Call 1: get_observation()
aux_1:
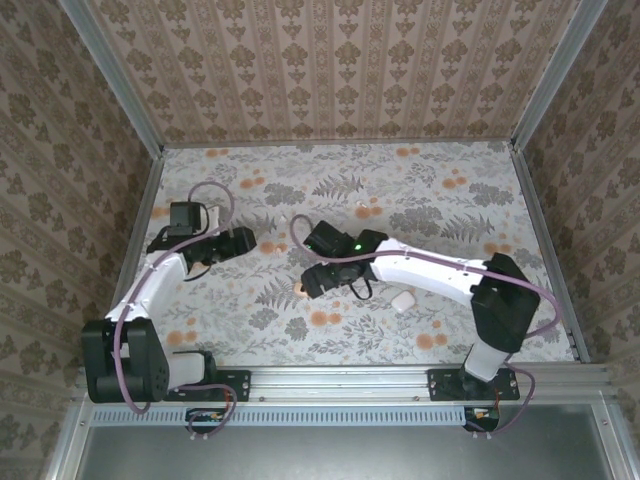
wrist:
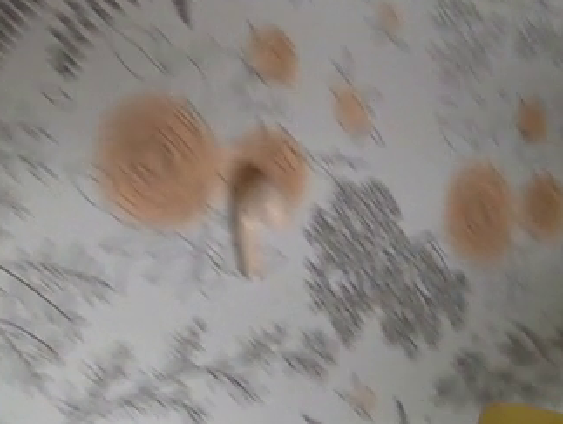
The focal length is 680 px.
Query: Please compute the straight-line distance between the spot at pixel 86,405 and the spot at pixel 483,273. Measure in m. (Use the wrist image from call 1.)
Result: 0.174
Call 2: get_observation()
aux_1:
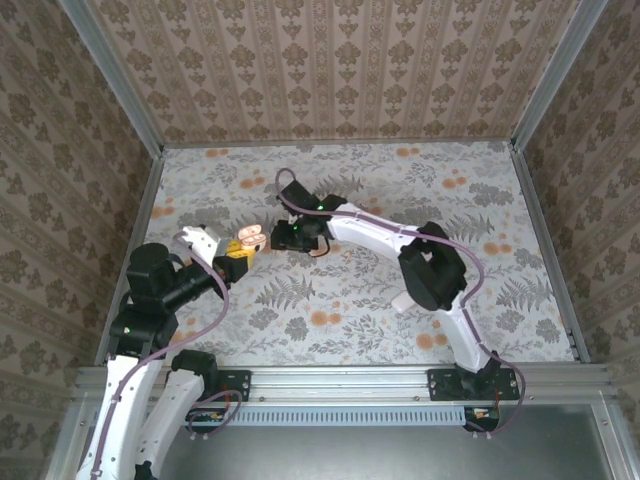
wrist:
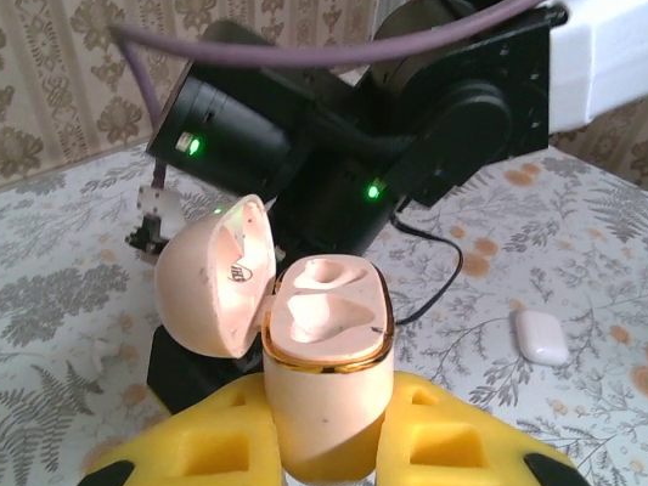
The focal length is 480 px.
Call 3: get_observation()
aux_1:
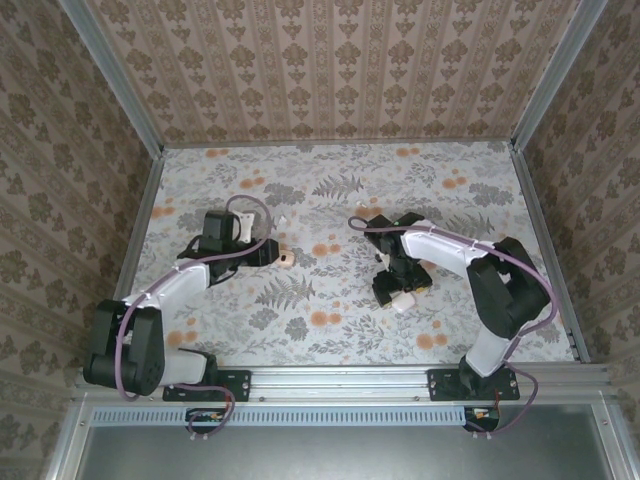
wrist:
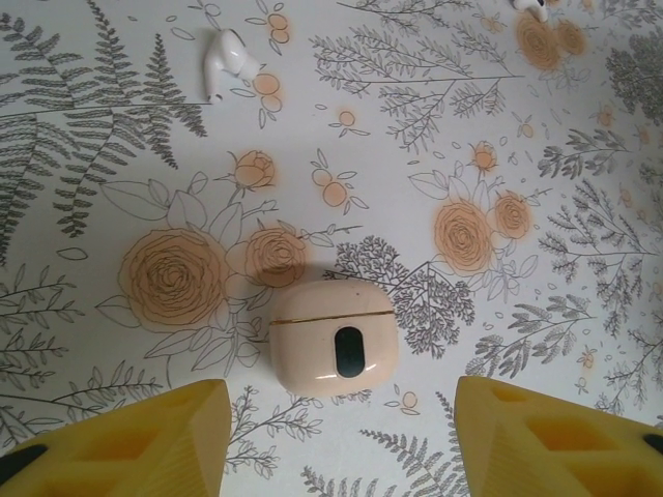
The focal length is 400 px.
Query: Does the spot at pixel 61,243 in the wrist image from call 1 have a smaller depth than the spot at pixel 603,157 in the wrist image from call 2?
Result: Yes.
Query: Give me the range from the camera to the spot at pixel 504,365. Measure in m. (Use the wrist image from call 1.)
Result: 0.299
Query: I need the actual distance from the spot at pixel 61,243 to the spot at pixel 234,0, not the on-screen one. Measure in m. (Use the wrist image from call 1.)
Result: 0.099
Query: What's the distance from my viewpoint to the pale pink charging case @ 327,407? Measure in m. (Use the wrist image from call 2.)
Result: 0.070
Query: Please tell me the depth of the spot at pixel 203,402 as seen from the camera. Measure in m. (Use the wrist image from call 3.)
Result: 0.079
